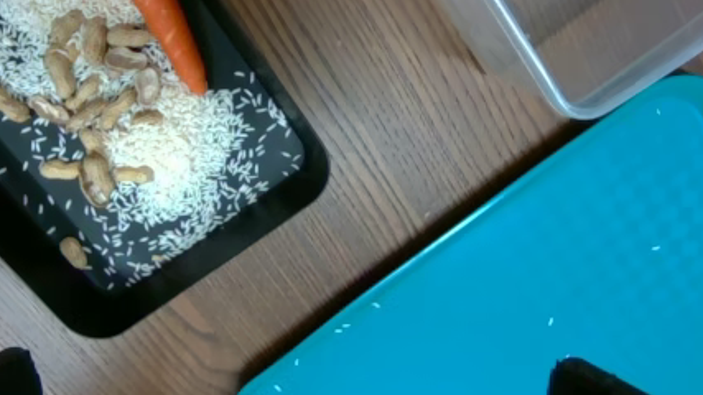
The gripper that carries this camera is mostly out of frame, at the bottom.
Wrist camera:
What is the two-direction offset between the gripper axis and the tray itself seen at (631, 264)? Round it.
right: 25 cm, down: 15 cm
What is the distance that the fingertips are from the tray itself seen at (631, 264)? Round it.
38 cm
